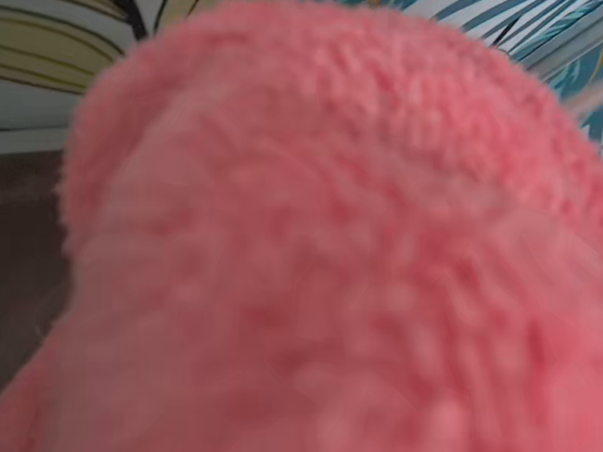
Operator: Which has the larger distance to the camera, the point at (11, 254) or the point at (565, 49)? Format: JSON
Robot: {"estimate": "point at (565, 49)"}
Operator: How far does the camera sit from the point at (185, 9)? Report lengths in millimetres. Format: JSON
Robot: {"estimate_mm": 295}
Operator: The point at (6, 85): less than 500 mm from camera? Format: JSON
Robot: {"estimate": true}
